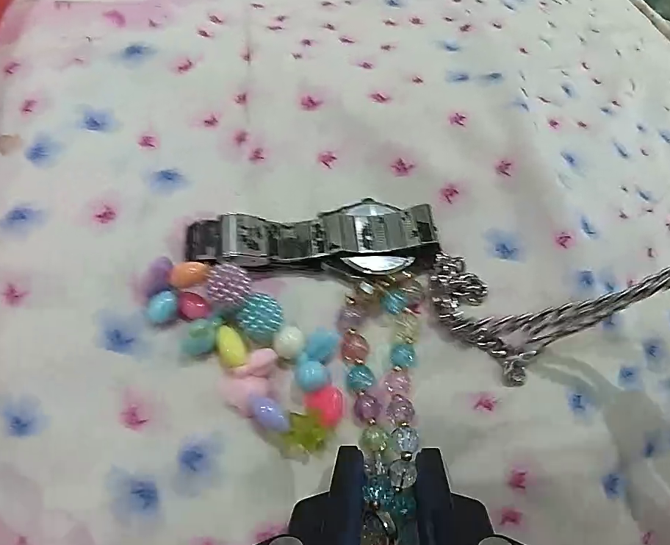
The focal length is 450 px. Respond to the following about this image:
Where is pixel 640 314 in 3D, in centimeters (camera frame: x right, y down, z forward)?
(11.8, 1.2, 14.7)

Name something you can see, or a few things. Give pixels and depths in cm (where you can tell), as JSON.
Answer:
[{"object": "steel watch", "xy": [328, 237], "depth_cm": 14.7}, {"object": "pastel bead bracelet", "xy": [254, 340]}, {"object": "silver chain", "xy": [592, 304]}, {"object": "clear glass-bead bracelet", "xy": [386, 377]}]

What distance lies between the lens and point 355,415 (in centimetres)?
12.4

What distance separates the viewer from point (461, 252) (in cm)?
15.4

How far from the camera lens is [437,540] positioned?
0.074 meters

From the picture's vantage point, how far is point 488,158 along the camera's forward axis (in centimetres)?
17.0

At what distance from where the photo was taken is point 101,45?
0.168m

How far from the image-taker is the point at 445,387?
0.129 meters

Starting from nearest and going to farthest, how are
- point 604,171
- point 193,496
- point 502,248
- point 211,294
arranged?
point 193,496 < point 211,294 < point 502,248 < point 604,171

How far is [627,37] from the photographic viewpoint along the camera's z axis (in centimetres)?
33.6

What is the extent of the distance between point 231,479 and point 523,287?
0.114 metres

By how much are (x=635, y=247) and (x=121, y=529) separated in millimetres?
211

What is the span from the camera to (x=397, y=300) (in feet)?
0.467

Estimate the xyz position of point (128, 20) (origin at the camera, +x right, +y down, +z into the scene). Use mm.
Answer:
(-103, -126, 182)

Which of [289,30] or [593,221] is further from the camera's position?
[289,30]

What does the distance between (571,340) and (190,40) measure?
0.675ft

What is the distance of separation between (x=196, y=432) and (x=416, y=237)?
0.302ft

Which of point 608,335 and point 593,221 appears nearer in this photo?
point 608,335
